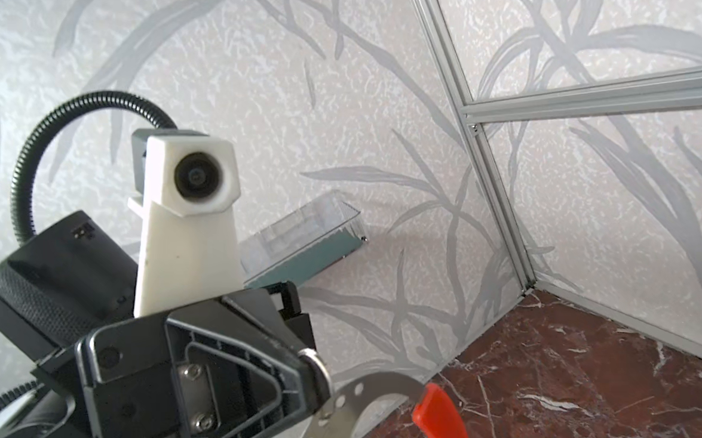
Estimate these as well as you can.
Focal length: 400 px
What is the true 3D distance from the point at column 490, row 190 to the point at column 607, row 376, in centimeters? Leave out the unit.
39.2
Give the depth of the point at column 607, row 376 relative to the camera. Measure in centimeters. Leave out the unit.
58.0
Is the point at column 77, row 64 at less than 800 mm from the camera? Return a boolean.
True
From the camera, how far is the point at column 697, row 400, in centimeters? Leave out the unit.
48.0
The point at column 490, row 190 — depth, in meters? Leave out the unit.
0.822
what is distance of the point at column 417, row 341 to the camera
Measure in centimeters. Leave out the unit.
85.4
